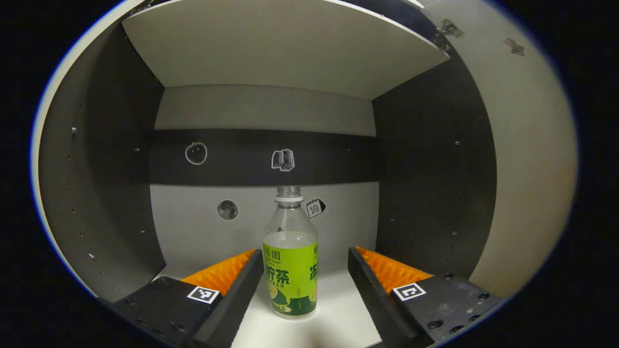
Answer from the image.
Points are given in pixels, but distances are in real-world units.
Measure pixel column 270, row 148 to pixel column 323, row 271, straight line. 31.2 centimeters.
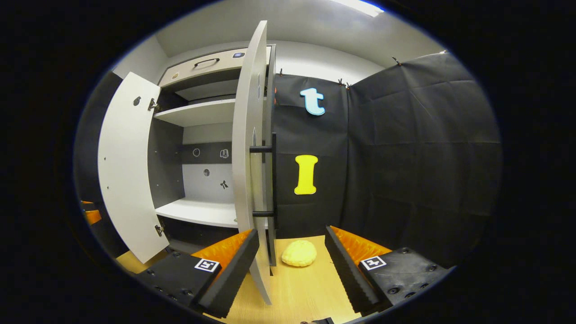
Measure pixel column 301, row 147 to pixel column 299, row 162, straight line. 11.8 centimeters.
